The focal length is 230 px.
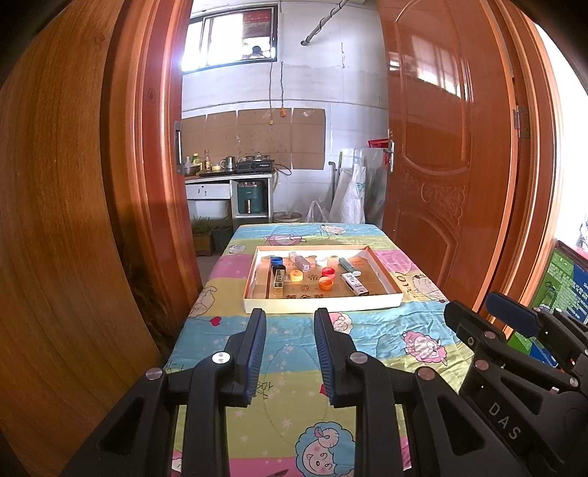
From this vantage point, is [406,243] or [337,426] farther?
[406,243]

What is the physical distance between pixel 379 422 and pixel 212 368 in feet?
0.20

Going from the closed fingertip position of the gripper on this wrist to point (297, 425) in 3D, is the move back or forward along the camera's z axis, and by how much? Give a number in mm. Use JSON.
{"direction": "forward", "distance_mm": 78}

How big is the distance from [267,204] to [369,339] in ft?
5.86

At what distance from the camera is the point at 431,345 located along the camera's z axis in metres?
0.30

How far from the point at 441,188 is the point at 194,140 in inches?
90.18

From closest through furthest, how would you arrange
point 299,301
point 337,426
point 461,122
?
point 337,426, point 299,301, point 461,122

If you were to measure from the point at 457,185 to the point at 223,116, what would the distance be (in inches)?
86.39

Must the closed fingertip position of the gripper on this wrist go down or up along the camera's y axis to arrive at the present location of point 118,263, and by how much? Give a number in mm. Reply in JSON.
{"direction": "up", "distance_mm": 26}

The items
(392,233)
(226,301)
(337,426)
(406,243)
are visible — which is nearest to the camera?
(337,426)

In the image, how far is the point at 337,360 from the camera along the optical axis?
0.08 meters

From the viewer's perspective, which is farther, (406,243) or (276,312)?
(406,243)

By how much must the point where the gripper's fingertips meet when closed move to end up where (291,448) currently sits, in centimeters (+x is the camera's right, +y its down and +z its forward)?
(0.0, 17.7, 5.1)

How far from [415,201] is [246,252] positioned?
796 mm

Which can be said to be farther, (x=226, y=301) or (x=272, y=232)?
(x=272, y=232)

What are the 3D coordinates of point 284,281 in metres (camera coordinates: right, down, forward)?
(-0.016, 0.054, 0.482)

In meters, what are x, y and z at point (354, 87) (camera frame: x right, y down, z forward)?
(0.654, -1.771, 1.811)

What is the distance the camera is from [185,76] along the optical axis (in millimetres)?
1672

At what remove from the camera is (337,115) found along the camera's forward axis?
195.6cm

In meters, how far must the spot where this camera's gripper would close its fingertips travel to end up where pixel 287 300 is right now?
0.26

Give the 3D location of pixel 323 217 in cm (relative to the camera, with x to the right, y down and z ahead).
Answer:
(22.4, -27.7, 158.4)

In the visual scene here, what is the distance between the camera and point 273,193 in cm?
222.3

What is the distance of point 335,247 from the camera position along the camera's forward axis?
0.59 m

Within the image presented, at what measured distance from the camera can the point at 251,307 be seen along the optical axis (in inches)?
15.34

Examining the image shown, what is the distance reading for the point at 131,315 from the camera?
23.4cm

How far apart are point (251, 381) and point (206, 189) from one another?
192.2 cm

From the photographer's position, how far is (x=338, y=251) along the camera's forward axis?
59.1 centimetres
